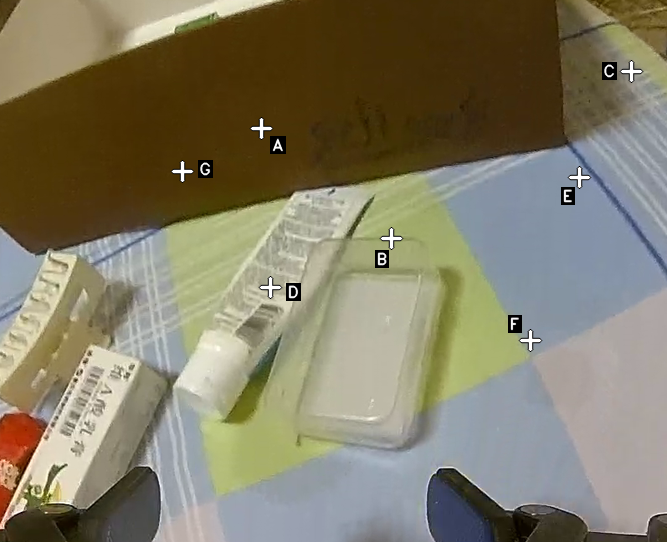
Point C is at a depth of 33.1 cm.
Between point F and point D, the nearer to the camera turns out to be point F.
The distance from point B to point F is 8.6 cm.
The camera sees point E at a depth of 30.2 cm.
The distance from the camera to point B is 30.7 cm.
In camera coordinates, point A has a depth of 30.9 cm.
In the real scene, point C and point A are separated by 22.0 cm, point to point.
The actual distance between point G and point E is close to 21.1 cm.
